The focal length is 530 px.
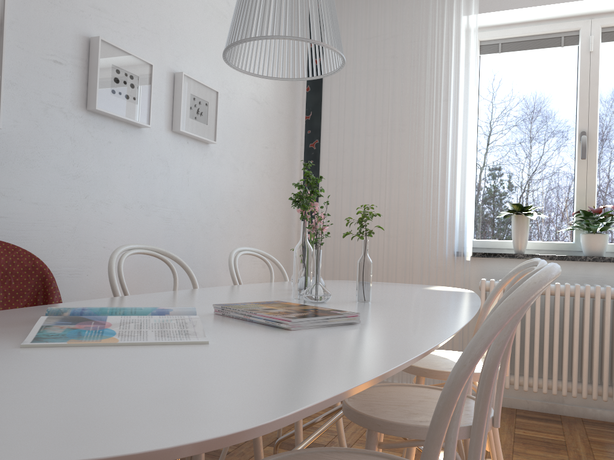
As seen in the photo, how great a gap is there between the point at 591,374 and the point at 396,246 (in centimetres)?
133

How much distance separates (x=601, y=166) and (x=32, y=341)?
3.43m

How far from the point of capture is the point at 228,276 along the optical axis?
9.69 feet

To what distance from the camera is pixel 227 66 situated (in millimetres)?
2879

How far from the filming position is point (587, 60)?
332cm

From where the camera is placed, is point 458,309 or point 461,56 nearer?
point 458,309

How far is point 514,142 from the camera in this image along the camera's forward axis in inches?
138

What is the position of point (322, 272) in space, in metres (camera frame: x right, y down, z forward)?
(0.11, 0.23, 3.67)

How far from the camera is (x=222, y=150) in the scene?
2.85 m

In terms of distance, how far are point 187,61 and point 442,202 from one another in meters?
1.74

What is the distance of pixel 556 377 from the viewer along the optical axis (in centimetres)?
294

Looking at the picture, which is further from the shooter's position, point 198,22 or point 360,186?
point 360,186

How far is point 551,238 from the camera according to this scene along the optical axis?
3.40 metres

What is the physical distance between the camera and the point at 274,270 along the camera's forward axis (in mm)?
3479

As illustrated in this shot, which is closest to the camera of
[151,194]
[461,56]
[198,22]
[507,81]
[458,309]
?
[458,309]

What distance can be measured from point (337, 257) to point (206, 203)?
119 centimetres

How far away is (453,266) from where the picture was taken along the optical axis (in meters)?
3.33

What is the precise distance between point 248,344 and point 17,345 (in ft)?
1.10

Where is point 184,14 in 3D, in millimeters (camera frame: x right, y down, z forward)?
(-578, -1068, 2518)

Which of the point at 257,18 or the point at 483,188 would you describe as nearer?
the point at 257,18

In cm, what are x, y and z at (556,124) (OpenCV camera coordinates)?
(160, -73, 341)

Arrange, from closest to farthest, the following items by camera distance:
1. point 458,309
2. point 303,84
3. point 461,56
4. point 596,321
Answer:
point 458,309 → point 596,321 → point 461,56 → point 303,84

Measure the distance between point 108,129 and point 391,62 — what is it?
2087mm
